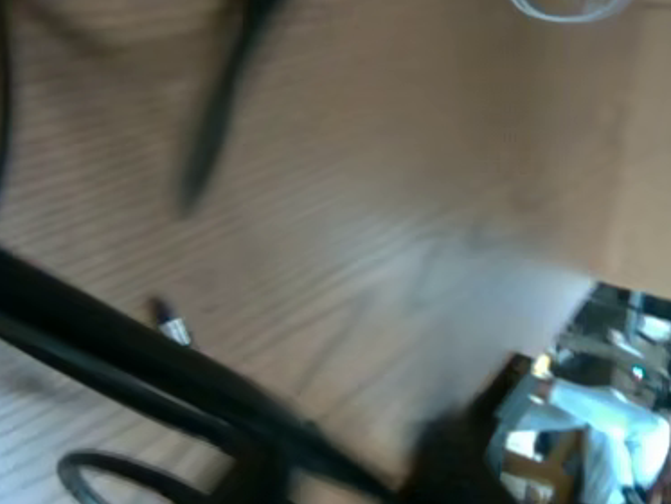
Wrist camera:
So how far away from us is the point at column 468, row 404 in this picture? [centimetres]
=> roughly 54.3 centimetres
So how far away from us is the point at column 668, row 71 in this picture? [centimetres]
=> roughly 72.0 centimetres
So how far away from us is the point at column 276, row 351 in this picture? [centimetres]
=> roughly 29.0 centimetres
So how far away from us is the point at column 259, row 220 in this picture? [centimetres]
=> roughly 25.8 centimetres
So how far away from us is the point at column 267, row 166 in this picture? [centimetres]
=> roughly 25.2 centimetres
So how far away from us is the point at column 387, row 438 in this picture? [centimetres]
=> roughly 41.7 centimetres
